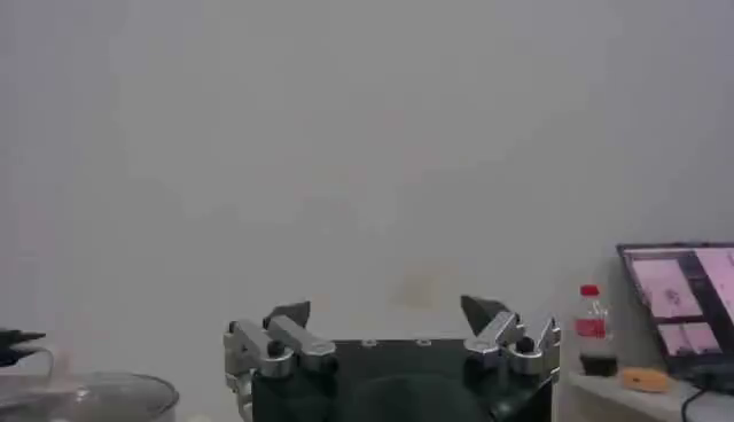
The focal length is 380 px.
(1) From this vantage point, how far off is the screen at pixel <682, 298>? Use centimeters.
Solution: 77.9 cm.
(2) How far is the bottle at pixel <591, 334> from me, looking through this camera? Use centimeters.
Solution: 72.5 cm.
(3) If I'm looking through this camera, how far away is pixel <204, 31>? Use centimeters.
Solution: 72.4 cm.
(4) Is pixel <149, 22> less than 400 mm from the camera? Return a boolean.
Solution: False
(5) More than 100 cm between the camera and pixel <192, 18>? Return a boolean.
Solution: False
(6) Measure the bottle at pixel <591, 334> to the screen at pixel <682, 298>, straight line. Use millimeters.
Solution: 241 mm.
